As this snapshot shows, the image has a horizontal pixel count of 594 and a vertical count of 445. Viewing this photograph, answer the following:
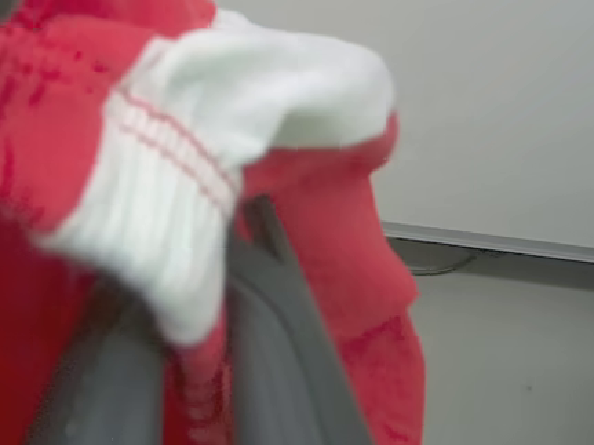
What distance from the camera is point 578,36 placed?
1.925ft

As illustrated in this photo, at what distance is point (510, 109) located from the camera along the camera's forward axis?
2.110 ft

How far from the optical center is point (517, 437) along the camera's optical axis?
2.203ft

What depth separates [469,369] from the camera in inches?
28.48

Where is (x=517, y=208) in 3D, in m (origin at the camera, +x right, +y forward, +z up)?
(0.219, 0.718, 0.016)

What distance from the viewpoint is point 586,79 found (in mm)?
612

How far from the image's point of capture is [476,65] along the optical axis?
0.62 metres

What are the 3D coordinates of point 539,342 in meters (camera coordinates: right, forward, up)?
(0.246, 0.754, -0.120)

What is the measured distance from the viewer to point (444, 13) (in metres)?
0.59

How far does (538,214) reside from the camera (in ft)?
2.36

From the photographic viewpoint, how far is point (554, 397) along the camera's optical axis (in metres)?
0.70
